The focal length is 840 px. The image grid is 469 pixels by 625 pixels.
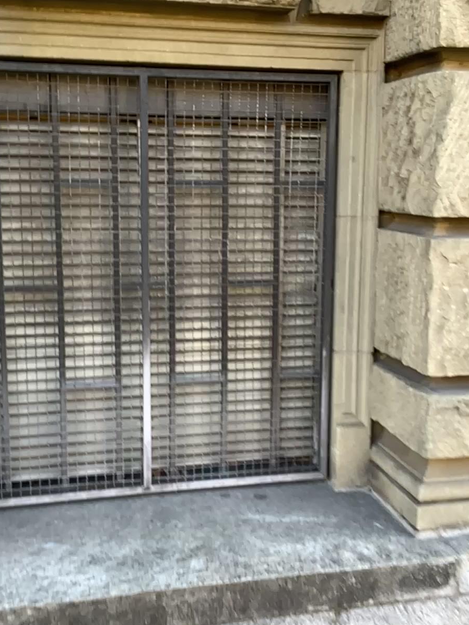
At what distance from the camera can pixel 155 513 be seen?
2928mm

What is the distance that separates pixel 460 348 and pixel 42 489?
1.59 meters

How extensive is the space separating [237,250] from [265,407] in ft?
2.02

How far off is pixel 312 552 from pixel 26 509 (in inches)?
40.5

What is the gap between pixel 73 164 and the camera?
2.92 metres

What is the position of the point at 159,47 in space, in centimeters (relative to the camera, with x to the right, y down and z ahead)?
(-25, -88, 276)

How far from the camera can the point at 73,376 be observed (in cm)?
307

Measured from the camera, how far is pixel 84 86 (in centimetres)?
285

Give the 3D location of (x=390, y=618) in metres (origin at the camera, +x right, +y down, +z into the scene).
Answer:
(0.49, 0.97, 2.66)

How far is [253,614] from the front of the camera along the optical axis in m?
2.55

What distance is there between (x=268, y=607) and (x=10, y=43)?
193 centimetres

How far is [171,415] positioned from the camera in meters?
3.18

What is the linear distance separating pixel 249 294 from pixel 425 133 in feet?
2.90

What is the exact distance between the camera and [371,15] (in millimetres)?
2808

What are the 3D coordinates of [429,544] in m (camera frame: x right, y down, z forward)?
(0.63, 0.75, 2.71)

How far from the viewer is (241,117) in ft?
9.88

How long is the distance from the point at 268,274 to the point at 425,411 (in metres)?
0.82

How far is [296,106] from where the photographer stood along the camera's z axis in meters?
3.04
